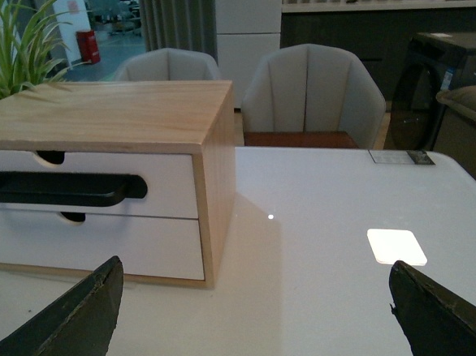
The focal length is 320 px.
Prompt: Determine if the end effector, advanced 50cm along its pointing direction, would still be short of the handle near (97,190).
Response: nope

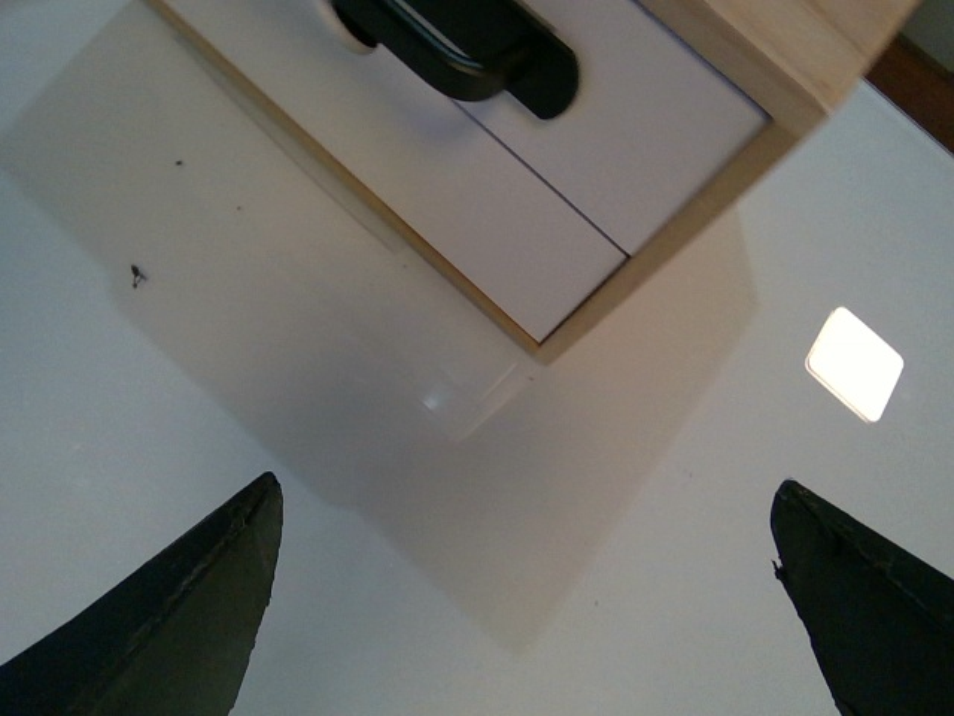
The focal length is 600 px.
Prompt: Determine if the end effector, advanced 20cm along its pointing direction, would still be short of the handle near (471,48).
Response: nope

